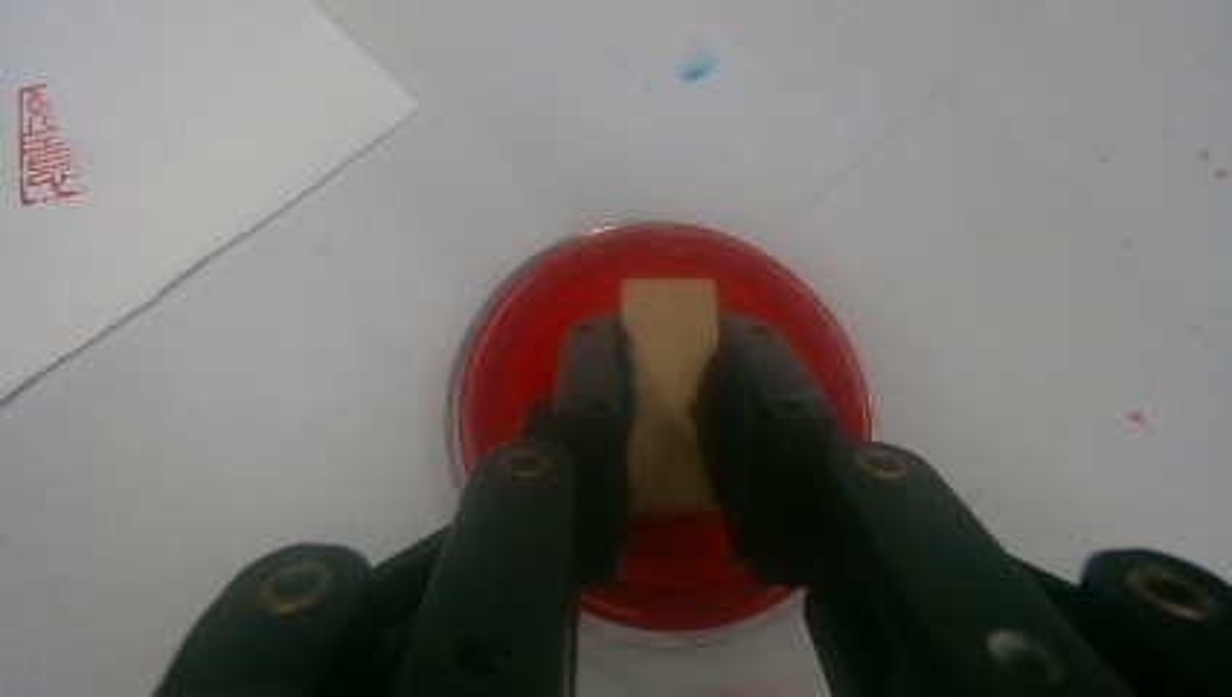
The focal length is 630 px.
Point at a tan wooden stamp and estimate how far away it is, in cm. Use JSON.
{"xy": [669, 361], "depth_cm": 9.8}
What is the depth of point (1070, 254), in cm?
15.3
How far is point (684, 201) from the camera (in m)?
0.15
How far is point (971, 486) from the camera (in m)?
0.13
